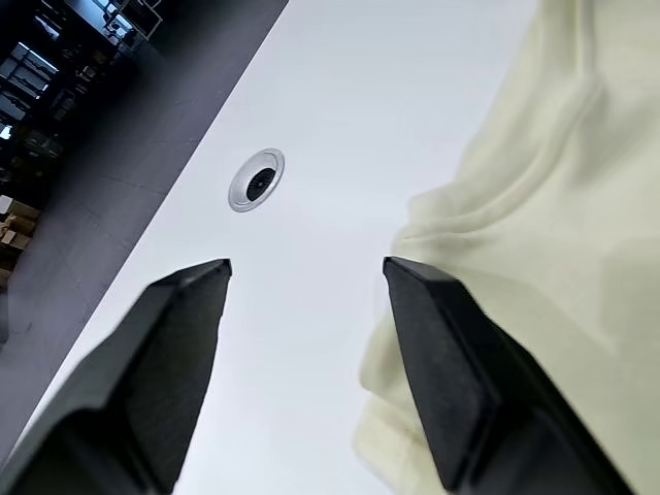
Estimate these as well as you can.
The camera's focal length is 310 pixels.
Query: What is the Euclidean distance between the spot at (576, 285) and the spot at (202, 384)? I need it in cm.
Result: Approx. 12.1 centimeters
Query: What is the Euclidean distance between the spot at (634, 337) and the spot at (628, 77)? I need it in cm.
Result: Approx. 10.8 centimeters
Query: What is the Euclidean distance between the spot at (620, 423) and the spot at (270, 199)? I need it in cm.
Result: Approx. 24.2 centimeters
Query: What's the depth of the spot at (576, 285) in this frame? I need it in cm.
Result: Approx. 10.5 centimeters
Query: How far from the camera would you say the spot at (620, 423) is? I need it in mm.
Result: Approx. 84 millimeters
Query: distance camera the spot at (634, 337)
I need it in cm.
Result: Approx. 9.0 centimeters
